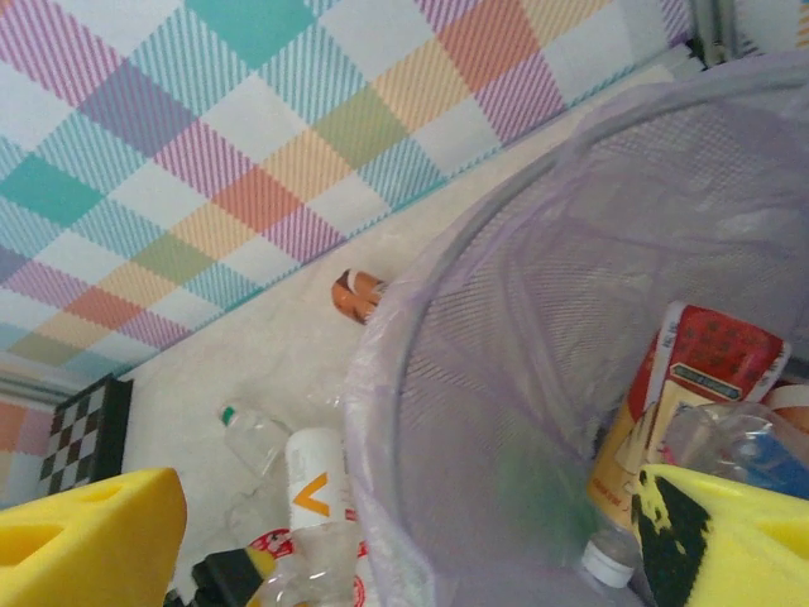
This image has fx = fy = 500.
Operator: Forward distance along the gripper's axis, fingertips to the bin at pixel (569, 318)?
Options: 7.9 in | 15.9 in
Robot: 7.9 in
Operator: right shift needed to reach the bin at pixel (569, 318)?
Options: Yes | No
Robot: Yes
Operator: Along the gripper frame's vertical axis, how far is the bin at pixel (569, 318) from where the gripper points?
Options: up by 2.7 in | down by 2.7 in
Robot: down by 2.7 in
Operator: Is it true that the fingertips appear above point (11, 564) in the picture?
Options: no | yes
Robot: yes
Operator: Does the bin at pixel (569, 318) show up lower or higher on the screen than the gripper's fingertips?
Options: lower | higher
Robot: higher
